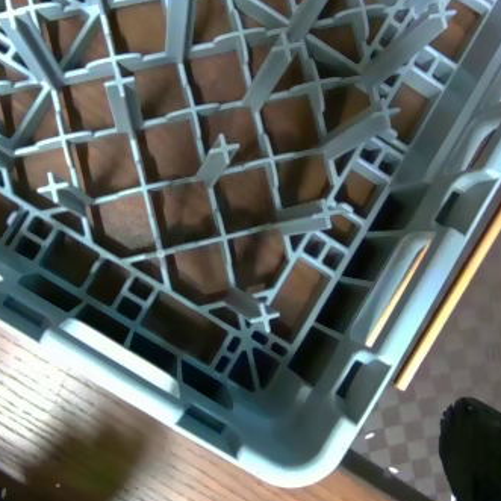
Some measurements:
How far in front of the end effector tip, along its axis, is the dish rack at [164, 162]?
22.1 cm
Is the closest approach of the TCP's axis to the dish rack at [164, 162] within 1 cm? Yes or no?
no
